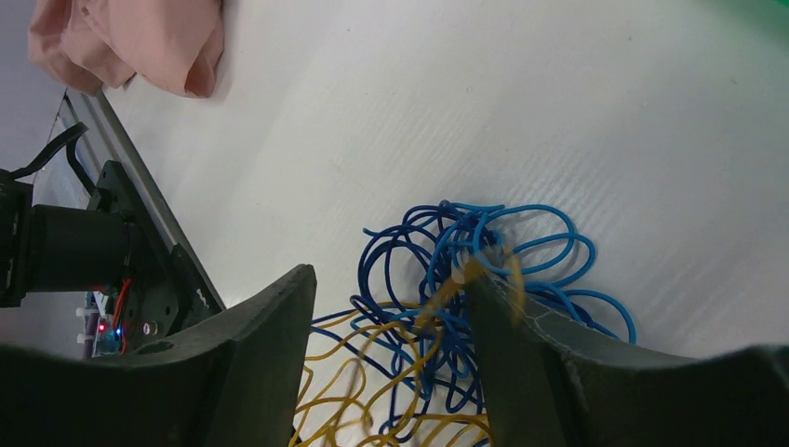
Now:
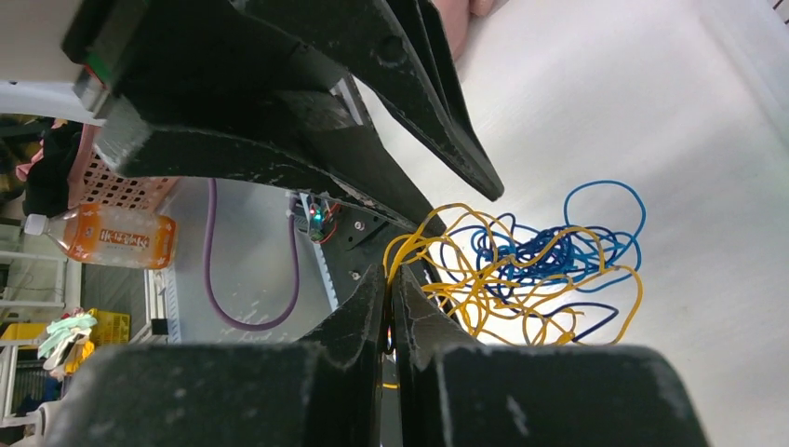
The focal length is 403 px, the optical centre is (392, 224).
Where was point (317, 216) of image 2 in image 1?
[111, 332]
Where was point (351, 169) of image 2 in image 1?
moved
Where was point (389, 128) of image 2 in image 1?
[170, 180]
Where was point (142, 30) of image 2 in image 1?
moved
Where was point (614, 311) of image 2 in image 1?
hidden
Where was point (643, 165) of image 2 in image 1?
[468, 94]
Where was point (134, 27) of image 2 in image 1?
moved
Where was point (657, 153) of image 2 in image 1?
[480, 68]
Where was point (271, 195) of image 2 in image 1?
[68, 319]
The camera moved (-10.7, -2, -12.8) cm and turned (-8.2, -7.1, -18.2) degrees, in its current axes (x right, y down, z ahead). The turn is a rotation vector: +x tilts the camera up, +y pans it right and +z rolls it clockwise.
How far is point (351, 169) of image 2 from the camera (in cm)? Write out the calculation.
Match in image 1: it moved, so can't triangulate
Estimated depth ≈ 14.2 cm
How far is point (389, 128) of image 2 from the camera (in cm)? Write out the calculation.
Match in image 1: (170, 180)
Lens distortion: small
Corrected for the turn = (170, 180) rotated by (8.2, 7.1, 18.2) degrees = (257, 66)
Disparity in x = 257 - 389 = -132 px
Pixels from centre = 257 - 392 = -135 px
Depth = (focal length × move right - pixels from centre × move ahead) / disparity = (403 × (-10.7) - (-135) × (-12.8)) / (-132) = (-4312.1 - 1728) / (-132) = -6040.1 / (-132) = 45.8 cm
